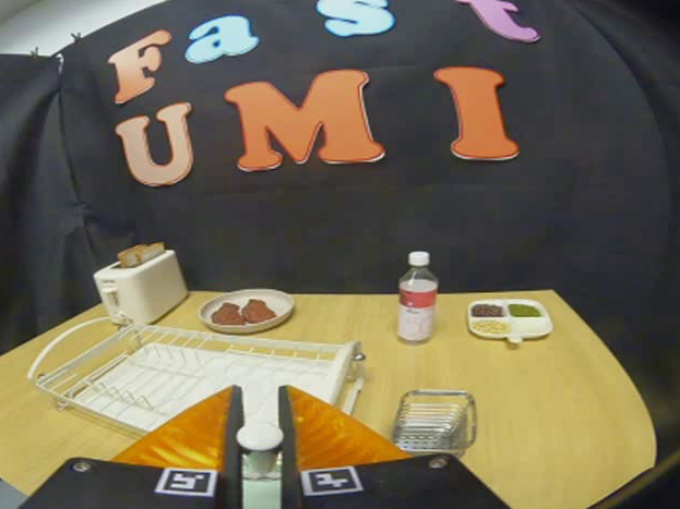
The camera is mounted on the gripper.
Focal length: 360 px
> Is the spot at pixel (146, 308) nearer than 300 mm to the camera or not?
No.
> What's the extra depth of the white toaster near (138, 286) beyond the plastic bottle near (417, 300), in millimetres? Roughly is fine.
103
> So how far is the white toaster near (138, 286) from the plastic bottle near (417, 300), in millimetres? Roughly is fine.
530
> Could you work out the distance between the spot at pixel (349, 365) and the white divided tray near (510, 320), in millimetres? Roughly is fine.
323
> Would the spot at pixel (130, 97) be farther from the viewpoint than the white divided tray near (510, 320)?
Yes.
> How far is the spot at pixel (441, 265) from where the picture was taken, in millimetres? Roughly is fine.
796
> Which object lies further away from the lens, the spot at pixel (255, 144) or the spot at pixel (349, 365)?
spot at pixel (255, 144)
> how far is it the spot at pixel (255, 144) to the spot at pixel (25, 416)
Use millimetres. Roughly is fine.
829
